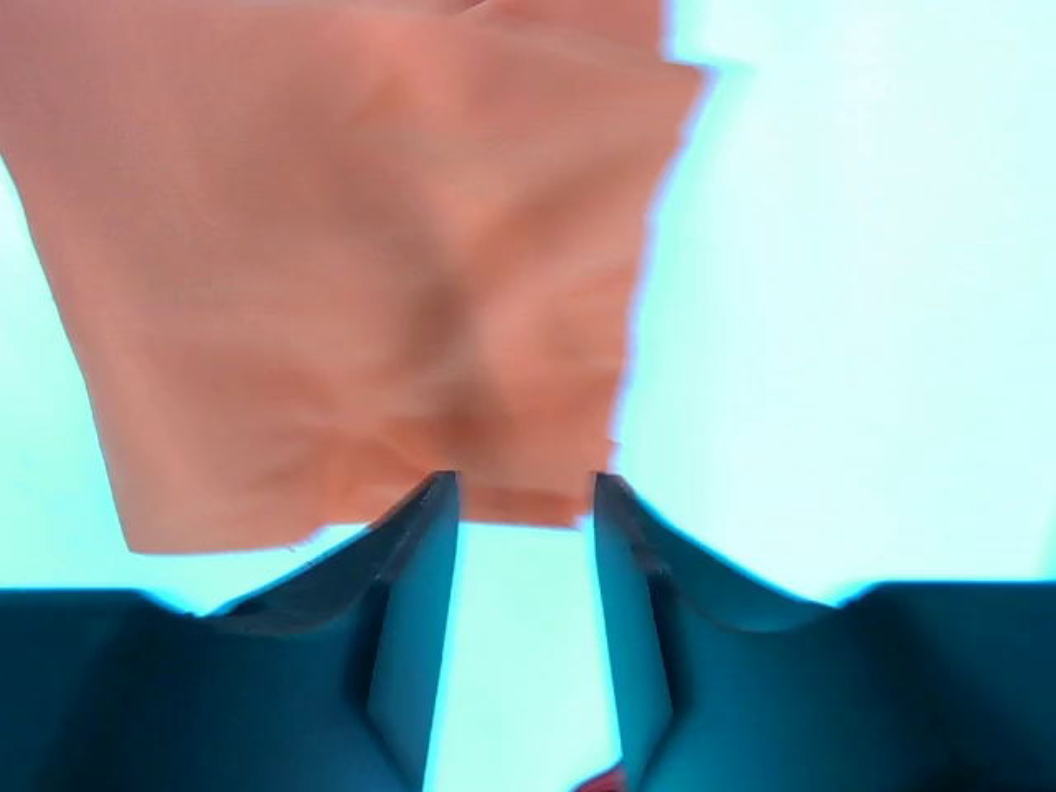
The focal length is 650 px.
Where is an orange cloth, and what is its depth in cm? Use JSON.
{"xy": [339, 231], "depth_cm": 22.0}
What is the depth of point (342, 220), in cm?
21.8
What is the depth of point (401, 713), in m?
0.11
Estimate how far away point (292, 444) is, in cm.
25.2
